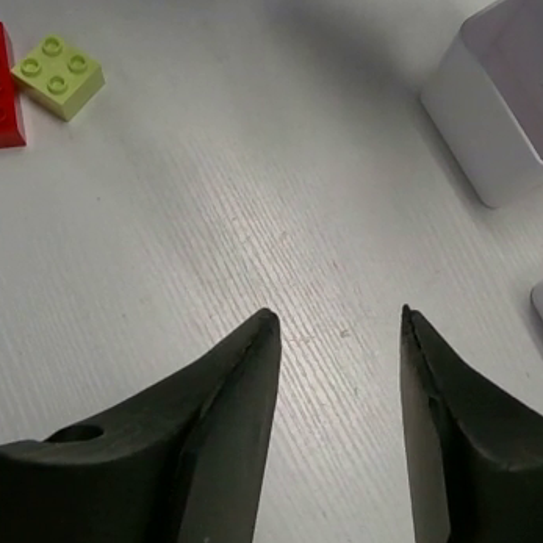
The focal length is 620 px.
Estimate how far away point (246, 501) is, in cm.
11.3
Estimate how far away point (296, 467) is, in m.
0.317
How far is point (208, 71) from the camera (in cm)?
36.3
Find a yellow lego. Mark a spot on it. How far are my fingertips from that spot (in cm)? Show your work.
Where the fingertips would meet: pixel (339, 324), depth ≈ 14.9 cm
Yellow lego: pixel (60, 75), depth ≈ 31.6 cm
Ahead = object depth - fingertip depth = 31.6 - 14.9 = 16.7 cm
Right of the fingertips ≈ -15.2 cm
Down from the fingertips ≈ -11.0 cm
Distance = sqrt(ahead^2 + right^2 + down^2) = sqrt(16.7^2 + (-15.2)^2 + (-11.0)^2) = 25.1 cm
